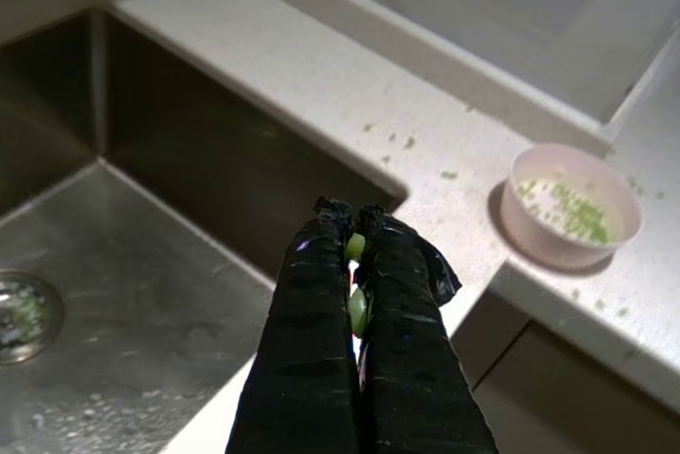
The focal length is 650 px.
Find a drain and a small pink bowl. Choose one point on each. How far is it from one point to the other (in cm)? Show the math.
Drain: pixel (4, 311), depth: about 68.3 cm
Small pink bowl: pixel (554, 163), depth: about 59.3 cm
Difference in the image plane: about 56.4 cm
Depth difference = 68.3 - 59.3 = 9.0 cm
Distance = sqrt(difference in the image plane^2 + depth difference^2) = sqrt(56.4^2 + 9.0^2) = 57.1 cm
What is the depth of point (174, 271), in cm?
75.5
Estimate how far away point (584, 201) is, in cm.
59.2
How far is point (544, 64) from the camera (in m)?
0.627
